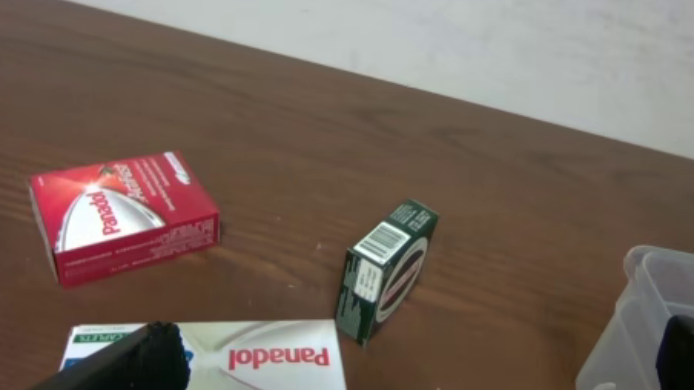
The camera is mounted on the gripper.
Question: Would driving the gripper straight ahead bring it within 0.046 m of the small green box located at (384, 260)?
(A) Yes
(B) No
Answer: (B) No

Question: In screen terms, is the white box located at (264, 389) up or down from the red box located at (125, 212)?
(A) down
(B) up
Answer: (A) down

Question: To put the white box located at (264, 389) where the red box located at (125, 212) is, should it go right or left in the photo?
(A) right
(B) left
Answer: (B) left

